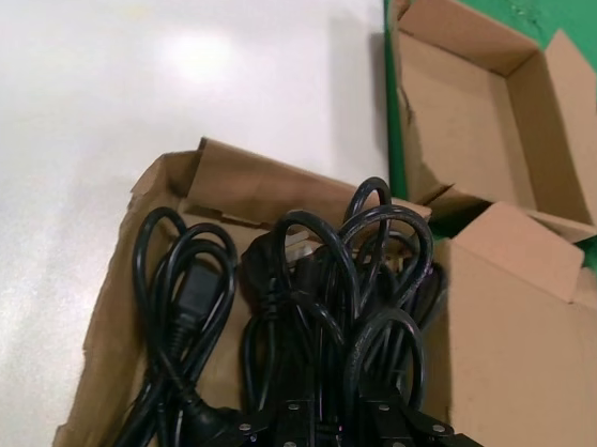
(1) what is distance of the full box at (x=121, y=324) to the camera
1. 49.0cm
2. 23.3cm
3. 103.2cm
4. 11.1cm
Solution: 2. 23.3cm
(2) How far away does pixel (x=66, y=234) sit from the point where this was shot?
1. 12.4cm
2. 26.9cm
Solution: 2. 26.9cm
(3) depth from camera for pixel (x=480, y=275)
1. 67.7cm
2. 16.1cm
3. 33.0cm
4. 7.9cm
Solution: 3. 33.0cm
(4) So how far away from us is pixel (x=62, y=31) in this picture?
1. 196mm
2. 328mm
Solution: 2. 328mm
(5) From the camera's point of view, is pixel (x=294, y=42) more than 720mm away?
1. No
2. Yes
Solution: 1. No
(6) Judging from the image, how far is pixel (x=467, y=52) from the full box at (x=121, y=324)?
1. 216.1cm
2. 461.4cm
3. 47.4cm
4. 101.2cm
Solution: 3. 47.4cm
